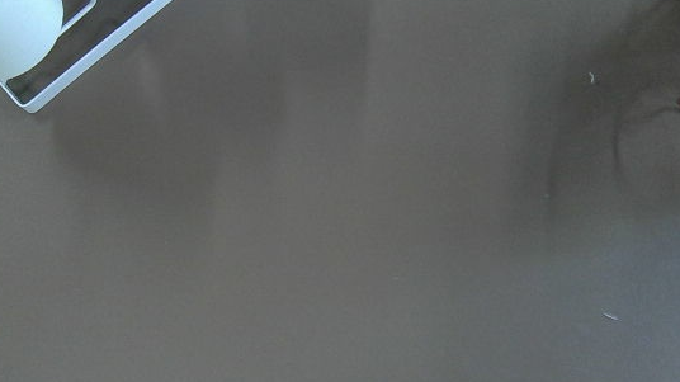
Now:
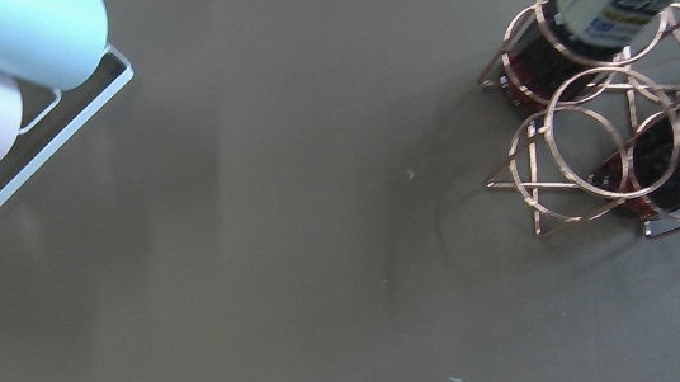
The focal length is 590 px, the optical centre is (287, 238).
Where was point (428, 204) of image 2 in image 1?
[607, 115]
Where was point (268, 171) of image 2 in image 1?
[427, 49]
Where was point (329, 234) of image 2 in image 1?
[488, 132]
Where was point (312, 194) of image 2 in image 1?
[475, 83]
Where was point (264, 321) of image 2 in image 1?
[401, 220]
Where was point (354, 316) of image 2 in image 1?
[503, 230]
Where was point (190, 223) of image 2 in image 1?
[330, 97]
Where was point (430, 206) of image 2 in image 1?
[610, 117]
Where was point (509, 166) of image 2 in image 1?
out of view
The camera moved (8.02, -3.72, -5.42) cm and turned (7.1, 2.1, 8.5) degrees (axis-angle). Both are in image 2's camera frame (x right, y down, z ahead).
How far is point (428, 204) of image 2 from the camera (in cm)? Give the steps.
Same point in image 1: (607, 115)
Lens distortion: small
Corrected for the turn = (607, 115) rotated by (-7.1, -2.1, -8.5) degrees = (558, 149)
Disparity in x = 558 - 428 = 130 px
Pixels from centre = 558 - 287 = 271 px
Depth = (focal length · move right - pixels from centre · move ahead) / disparity = (590 · 8.02 - 271 · (-5.42)) / 130 = (4731.8 - (-1468.82)) / 130 = 6200.62 / 130 = 47.7 cm
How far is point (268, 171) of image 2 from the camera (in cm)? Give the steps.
Same point in image 1: (427, 49)
Lens distortion: small
Corrected for the turn = (427, 49) rotated by (-7.1, -2.1, -8.5) degrees = (377, 112)
Disparity in x = 377 - 268 = 109 px
Pixels from centre = 377 - 287 = 90 px
Depth = (focal length · move right - pixels from centre · move ahead) / disparity = (590 · 8.02 - 90 · (-5.42)) / 109 = (4731.8 - (-487.8)) / 109 = 5219.6 / 109 = 47.9 cm
